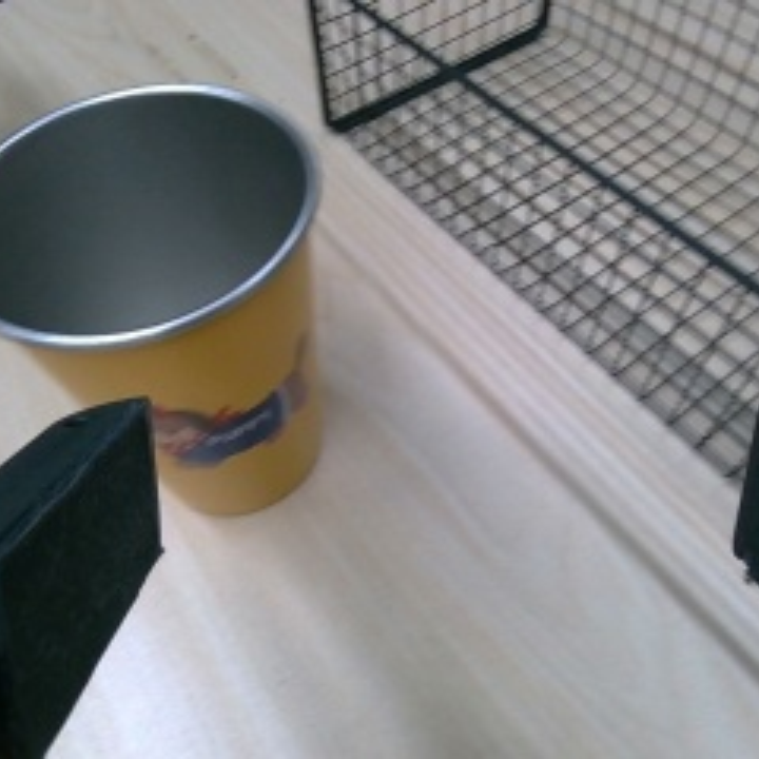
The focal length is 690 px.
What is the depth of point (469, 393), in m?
0.25
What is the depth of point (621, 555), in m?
0.22
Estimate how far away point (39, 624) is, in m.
0.07
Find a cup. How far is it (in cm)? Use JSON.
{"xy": [124, 245], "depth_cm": 20.5}
